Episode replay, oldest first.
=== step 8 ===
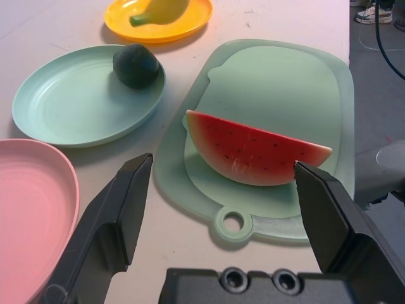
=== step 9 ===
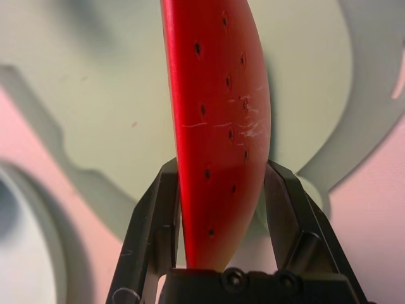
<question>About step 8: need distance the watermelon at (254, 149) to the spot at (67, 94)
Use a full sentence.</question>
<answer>The direct distance between the watermelon at (254, 149) and the spot at (67, 94) works out to 28.8 cm.</answer>
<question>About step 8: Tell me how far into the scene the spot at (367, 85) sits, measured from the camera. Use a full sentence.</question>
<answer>The spot at (367, 85) lies at roughly 161.0 cm from the camera.</answer>
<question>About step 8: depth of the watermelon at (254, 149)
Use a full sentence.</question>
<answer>The depth of the watermelon at (254, 149) is 22.8 cm.</answer>
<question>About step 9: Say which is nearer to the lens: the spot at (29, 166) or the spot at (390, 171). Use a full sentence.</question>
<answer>Looking at the spot at (29, 166) and the spot at (390, 171), what sits nearer the lens is the spot at (390, 171).</answer>
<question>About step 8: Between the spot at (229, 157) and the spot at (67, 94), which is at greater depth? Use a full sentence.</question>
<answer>Measured from the camera, the farther of the spot at (229, 157) and the spot at (67, 94) is the spot at (67, 94).</answer>
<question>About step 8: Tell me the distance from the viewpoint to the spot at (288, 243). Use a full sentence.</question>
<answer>The camera sees the spot at (288, 243) at a depth of 22.2 cm.</answer>
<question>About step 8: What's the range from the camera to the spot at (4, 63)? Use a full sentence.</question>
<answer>The distance from the camera to the spot at (4, 63) is 41.7 cm.</answer>
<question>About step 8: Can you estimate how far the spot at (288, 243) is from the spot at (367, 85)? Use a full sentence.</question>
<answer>The direct distance between the spot at (367, 85) and the spot at (288, 243) works out to 178.8 cm.</answer>
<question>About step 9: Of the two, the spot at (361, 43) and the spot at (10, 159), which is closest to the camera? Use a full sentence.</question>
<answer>The nearer to the camera, of the spot at (361, 43) and the spot at (10, 159), is the spot at (361, 43).</answer>
